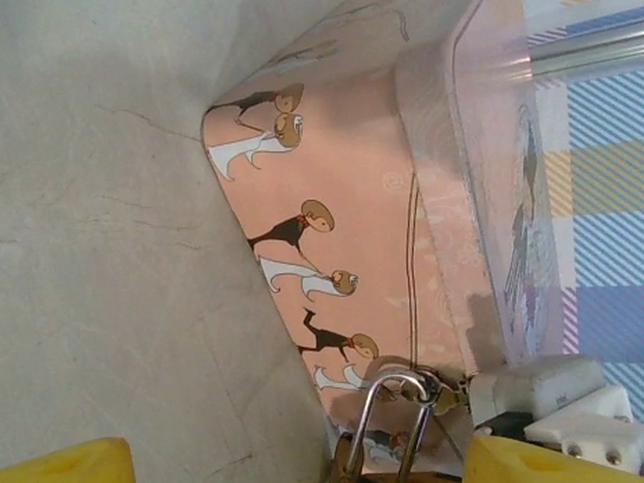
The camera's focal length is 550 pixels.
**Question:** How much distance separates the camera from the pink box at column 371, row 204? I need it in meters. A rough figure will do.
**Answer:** Estimated at 0.17m.

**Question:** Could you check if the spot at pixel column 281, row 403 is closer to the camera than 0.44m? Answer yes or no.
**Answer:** yes

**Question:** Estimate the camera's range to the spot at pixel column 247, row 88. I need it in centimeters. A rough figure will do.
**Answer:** Somewhere near 19cm.

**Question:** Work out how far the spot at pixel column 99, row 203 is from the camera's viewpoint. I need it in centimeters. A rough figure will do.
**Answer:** Looks like 15cm.

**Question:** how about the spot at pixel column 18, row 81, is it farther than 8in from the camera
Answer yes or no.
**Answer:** no

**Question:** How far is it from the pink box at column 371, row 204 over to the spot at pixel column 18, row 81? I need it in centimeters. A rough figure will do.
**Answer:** They're about 10cm apart.

